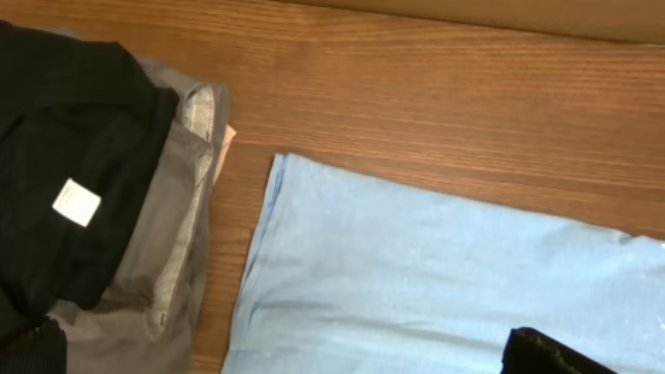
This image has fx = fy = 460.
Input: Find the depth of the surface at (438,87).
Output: about 50.1 centimeters
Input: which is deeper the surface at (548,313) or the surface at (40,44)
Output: the surface at (548,313)
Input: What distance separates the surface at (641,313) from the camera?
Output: about 47.3 centimeters
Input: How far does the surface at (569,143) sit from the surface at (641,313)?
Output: about 17.7 centimeters
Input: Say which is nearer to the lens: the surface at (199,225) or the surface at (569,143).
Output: the surface at (199,225)
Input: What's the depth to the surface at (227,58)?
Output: about 48.4 centimeters
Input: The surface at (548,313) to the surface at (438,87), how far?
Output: about 24.9 centimeters
